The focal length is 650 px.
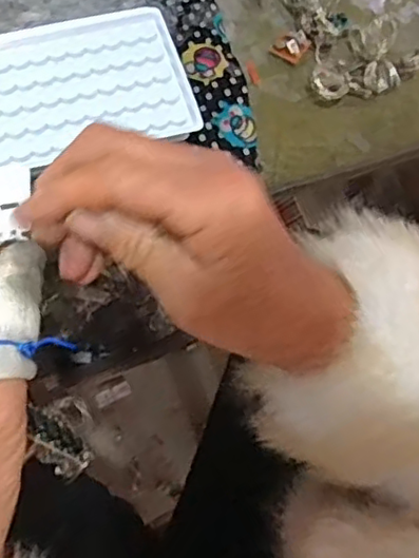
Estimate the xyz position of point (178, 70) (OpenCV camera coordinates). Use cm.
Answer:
(-1.9, -12.8, 38.3)

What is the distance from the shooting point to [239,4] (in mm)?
452

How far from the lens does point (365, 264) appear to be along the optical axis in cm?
29.0

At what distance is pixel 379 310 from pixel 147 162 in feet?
0.359

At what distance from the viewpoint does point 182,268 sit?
24.6cm

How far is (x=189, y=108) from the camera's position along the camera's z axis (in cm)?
37.7

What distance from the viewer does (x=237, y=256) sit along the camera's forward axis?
0.235 meters

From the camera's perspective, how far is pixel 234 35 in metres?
0.440

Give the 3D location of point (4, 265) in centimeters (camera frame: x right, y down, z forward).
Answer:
(-8.0, -0.6, 25.0)

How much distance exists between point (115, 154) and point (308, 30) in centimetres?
25.3

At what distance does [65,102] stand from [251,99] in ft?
0.407

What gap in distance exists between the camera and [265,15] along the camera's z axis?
453 mm

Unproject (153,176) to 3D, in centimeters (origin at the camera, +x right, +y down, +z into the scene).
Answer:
(-2.0, -3.7, 23.1)

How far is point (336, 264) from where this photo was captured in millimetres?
291

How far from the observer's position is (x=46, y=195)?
0.242 meters

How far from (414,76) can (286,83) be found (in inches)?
3.42

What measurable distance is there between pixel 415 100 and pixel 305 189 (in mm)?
107

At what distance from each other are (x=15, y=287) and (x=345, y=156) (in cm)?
24.4
